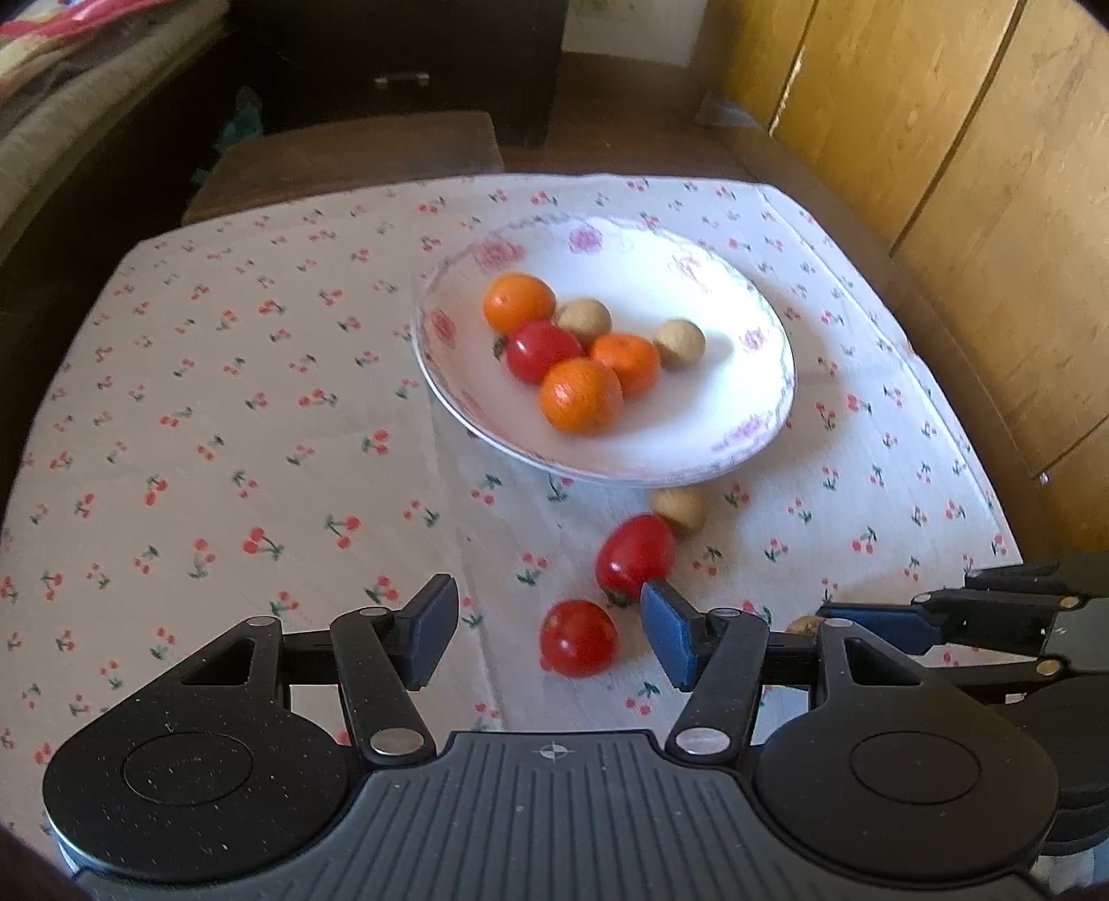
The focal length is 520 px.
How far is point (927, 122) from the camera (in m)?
0.496
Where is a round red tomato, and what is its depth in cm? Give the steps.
Location: (575, 633)
Endpoints: (539, 638), (617, 638)
Size in pixels = 617 - 539 = 78 px
Real size ≈ 2.8 cm
Distance from the camera = focal length × real size / size in pixels = 520 × 2.8 / 78 = 18.7 cm
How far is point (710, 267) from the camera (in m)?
0.280
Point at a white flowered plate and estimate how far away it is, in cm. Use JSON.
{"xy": [706, 417], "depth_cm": 24.7}
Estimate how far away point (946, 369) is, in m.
0.610
